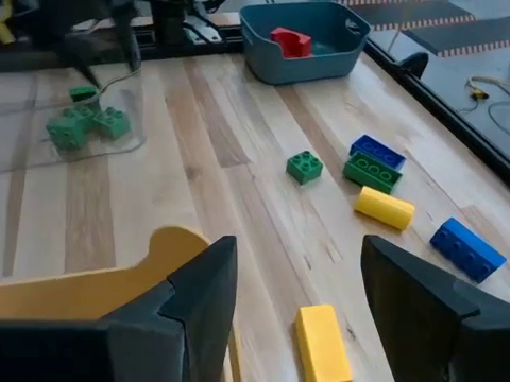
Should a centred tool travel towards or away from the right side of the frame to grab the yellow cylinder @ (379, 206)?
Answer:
Towards.
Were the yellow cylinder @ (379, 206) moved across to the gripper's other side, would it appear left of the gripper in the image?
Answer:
Yes.
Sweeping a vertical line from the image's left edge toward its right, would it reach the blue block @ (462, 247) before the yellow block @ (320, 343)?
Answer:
No.
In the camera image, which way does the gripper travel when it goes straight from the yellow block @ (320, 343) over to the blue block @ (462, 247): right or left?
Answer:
Right.
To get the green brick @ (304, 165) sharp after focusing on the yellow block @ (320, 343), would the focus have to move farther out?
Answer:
Yes.
